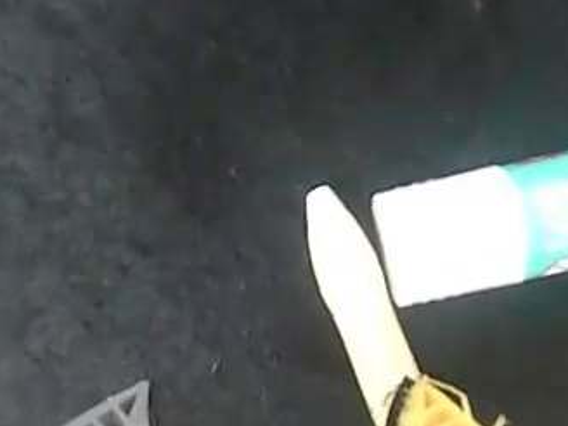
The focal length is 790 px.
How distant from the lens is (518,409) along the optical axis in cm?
18.3

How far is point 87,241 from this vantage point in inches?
6.34

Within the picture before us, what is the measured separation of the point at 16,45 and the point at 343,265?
7.7cm

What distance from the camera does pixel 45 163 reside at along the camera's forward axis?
0.154 meters

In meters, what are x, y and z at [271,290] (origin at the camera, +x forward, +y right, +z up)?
(0.169, -0.003, -0.017)

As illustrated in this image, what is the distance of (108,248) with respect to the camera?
162mm

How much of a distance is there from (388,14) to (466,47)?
1.6 cm

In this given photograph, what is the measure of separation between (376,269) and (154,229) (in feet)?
0.153

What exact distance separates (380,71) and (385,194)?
0.97 inches

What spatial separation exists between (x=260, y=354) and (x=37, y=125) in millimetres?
69

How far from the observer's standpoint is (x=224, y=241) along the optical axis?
0.164 metres

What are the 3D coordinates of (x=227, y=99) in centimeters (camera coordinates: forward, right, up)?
(15.4, -1.1, 2.2)

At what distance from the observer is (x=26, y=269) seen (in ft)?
0.531

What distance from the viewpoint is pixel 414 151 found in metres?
0.161

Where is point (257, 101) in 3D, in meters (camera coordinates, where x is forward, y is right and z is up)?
(0.155, -0.005, 0.022)

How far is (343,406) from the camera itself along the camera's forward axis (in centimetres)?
18.0

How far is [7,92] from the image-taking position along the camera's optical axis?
0.487ft

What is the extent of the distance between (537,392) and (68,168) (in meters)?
0.114
